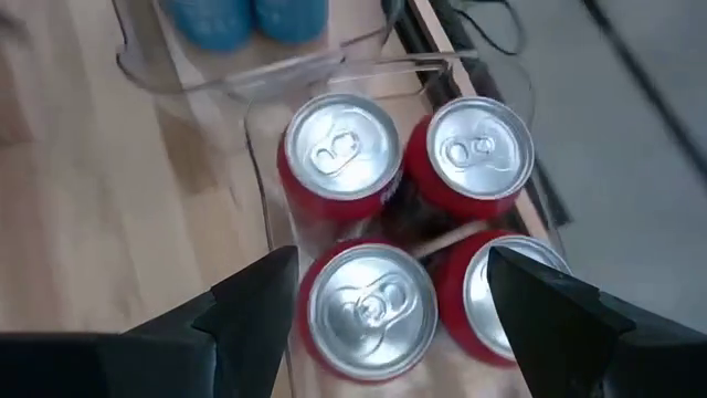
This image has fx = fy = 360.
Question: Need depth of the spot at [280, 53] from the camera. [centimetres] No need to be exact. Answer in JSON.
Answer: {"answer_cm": 32}

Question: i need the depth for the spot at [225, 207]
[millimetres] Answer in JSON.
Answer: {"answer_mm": 280}

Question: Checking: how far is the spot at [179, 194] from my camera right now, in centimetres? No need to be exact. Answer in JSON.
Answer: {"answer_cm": 28}

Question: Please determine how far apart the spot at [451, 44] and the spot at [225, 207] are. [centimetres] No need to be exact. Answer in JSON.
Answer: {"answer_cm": 25}

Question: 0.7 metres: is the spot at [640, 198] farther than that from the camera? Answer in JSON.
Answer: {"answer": true}

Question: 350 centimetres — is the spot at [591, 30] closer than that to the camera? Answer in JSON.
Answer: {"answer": true}

